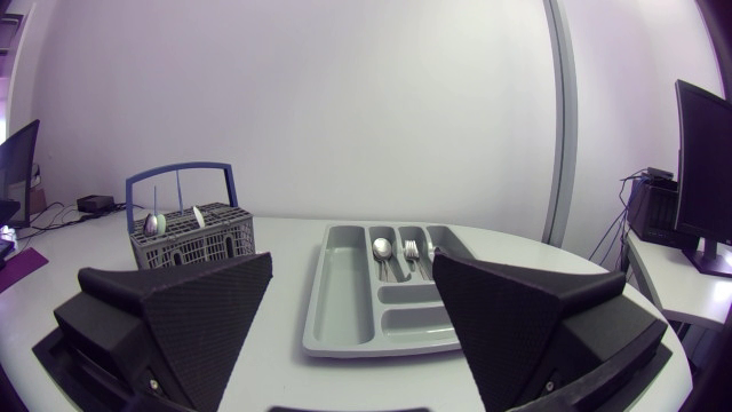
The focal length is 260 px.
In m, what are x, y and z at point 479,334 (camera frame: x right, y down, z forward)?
(0.037, 0.043, 0.063)

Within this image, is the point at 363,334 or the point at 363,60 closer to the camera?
the point at 363,334

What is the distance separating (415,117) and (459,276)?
0.742 meters

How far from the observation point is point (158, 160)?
79.4 centimetres

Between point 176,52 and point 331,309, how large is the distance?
1.017 metres

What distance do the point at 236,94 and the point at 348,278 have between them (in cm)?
67.5

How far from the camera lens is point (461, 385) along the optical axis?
21.2 centimetres

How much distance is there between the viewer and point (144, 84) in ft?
2.387

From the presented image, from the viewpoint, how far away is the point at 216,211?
43.5cm

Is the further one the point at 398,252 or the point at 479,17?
the point at 479,17

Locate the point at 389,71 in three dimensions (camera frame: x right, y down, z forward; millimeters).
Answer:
(104, -371, 730)

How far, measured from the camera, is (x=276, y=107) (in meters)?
0.756

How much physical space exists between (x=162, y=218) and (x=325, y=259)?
11.23 inches

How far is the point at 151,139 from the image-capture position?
776 millimetres

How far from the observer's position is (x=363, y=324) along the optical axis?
0.332m

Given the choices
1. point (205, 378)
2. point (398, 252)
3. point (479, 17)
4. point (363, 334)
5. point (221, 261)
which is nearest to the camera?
point (205, 378)

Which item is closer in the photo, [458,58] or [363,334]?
[363,334]

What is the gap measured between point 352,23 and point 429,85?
0.314 meters

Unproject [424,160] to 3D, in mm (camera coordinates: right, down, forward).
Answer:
(215, -100, 785)

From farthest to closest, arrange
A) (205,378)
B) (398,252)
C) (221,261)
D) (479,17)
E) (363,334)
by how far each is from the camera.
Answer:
(479,17) → (398,252) → (363,334) → (221,261) → (205,378)

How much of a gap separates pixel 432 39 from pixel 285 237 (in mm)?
744

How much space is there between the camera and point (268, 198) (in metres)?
0.817

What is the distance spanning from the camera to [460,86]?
0.733 m
